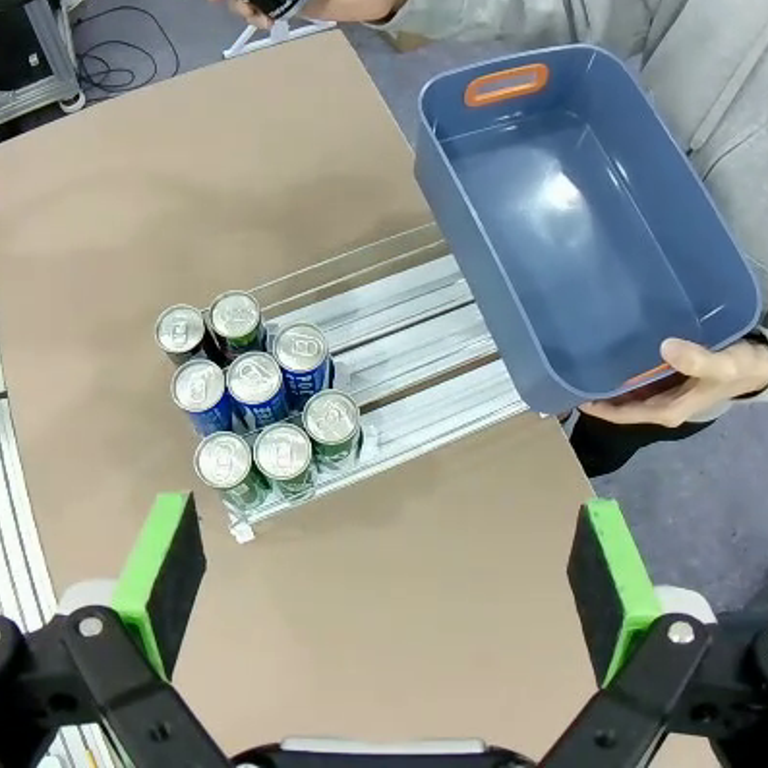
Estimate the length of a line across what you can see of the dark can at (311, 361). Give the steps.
Actual size ≈ 4.5 cm
Endpoints: (283, 371), (329, 356)
Size in the image = √((329 − 283)² + (371 − 356)²) = 48 px
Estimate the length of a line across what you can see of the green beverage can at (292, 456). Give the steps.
Actual size ≈ 5.0 cm
Endpoints: (269, 480), (309, 440)
Size in the image = √((309 − 269)² + (480 − 440)²) = 57 px
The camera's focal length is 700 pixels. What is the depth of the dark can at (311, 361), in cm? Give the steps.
Distance from the camera = focal length × actual size ÷ size in the image = 700 × 4.5 ÷ 48 = 65.6 cm
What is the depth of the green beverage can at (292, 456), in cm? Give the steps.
Distance from the camera = focal length × actual size ÷ size in the image = 700 × 5.0 ÷ 57 = 61.4 cm
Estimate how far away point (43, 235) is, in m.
0.862
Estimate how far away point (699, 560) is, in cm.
153.0
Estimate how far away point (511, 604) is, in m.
0.681
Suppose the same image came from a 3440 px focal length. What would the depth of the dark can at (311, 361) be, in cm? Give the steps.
Distance from the camera = focal length × actual size ÷ size in the image = 3440 × 4.5 ÷ 48 = 322.5 cm
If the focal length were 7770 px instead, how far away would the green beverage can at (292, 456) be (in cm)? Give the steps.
Distance from the camera = focal length × actual size ÷ size in the image = 7770 × 5.0 ÷ 57 = 681.6 cm
